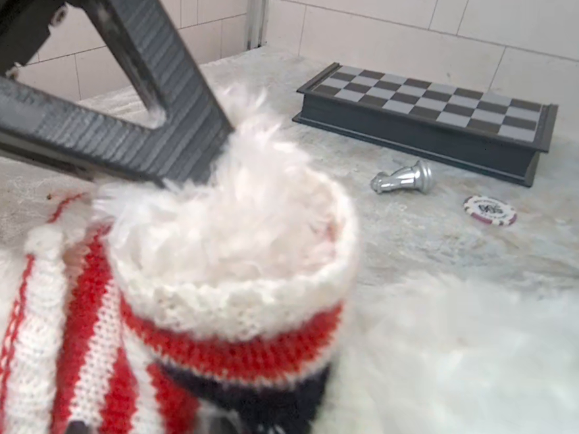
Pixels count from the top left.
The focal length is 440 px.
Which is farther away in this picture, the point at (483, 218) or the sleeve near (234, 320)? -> The point at (483, 218)
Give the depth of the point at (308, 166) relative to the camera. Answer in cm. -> 9.2 cm
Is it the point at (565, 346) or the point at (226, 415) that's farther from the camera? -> The point at (565, 346)
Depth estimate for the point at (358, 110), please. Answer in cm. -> 57.2 cm
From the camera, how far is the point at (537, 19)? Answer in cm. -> 64.5 cm
